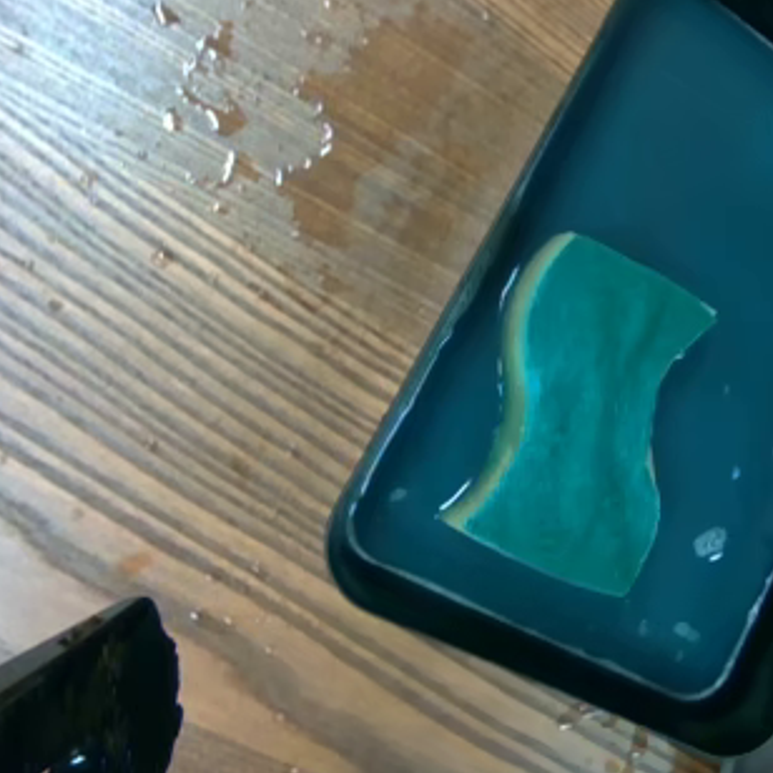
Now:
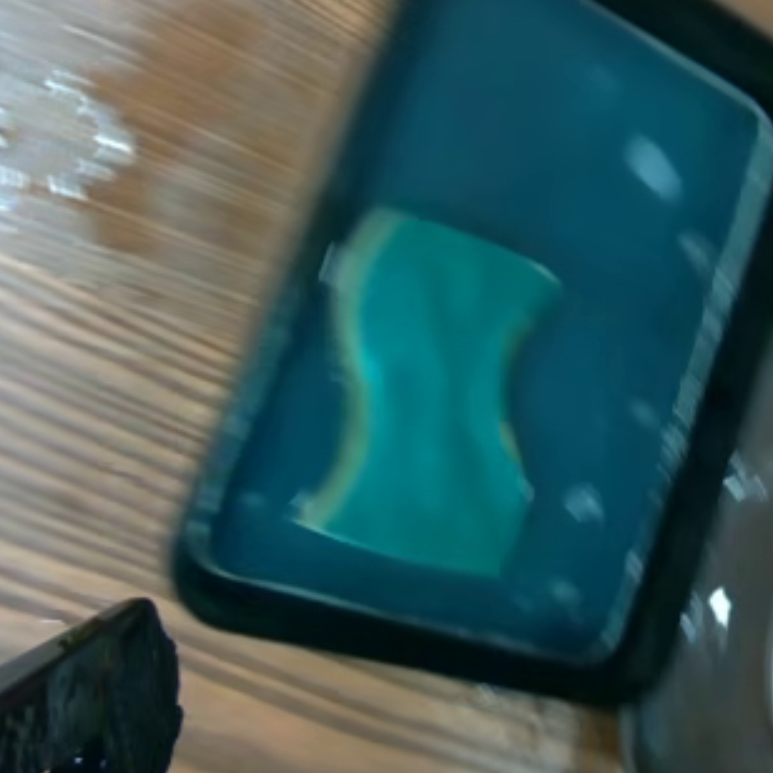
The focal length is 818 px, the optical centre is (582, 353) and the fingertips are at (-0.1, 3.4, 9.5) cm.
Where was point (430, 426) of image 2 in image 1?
[581, 444]
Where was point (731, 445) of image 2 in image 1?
out of view
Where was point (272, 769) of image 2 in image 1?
[380, 754]
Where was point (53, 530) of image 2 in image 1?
[223, 492]
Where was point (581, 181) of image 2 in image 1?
[750, 226]
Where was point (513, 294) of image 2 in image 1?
[673, 326]
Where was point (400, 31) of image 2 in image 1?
[597, 61]
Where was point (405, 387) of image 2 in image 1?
[561, 402]
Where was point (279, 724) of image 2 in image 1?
[393, 711]
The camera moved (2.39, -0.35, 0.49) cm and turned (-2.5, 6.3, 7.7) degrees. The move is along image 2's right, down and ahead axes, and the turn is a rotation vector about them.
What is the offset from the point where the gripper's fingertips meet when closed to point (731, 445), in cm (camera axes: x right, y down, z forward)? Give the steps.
Same point in image 1: out of view, so can't triangulate
Depth by eye ≈ 35.1 cm
Right of the camera = (x - centre x) × depth / focal length = (731 - 582) × 35.1 / 818 = 6.4 cm
Down from the camera = (y - centre y) × depth / focal length = (445 - 353) × 35.1 / 818 = 3.9 cm
From the fingertips = (right, down, depth) - fingertips = (6.4, 3.9, 35.1) - (-0.1, 3.4, 9.5) = (6.5, 0.5, 25.6) cm
Would closing now pinch that exact spot? no
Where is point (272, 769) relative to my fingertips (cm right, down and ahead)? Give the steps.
Same point in image 1: (380, 754)
Lens distortion: small
Without the rotation = (380, 754) rotated by (2.5, -6.3, -7.7) degrees = (342, 751)
Shift in x = 342 - 272 = 70 px
Pixels from centre = 342 - 582 = -240 px
Depth = (focal length × move right - pixels from centre × move ahead) / shift = (818 × 2.39 - (-240) × 0.49) / 70 = (1955.02 - (-117.6)) / 70 = 2072.62 / 70 = 29.6 cm
Right of the camera ≈ -11.4 cm
Down from the camera ≈ 15.2 cm
From the fingertips = (right, down, depth) - fingertips = (-11.4, 15.2, 29.6) - (-0.1, 3.4, 9.5) = (-11.3, 11.8, 20.1) cm
Would closing now pinch that exact spot? no
